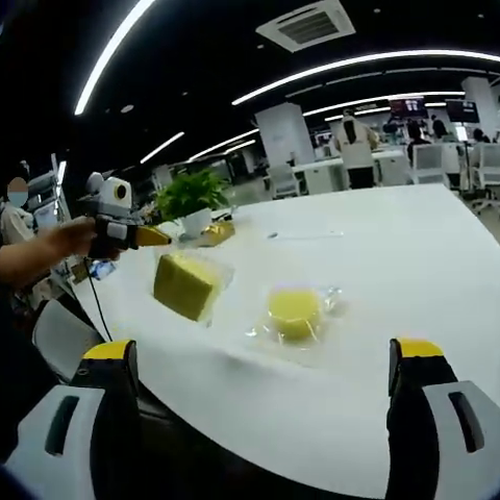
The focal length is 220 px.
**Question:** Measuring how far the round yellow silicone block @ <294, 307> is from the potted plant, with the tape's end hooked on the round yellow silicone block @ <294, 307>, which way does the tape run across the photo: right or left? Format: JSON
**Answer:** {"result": "left"}

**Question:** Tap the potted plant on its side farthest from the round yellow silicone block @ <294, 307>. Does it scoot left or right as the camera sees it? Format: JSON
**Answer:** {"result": "right"}

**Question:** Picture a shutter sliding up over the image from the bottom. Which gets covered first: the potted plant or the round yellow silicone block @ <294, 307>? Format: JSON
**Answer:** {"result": "the round yellow silicone block"}

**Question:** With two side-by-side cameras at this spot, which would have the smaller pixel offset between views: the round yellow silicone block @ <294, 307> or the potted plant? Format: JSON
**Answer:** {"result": "the potted plant"}

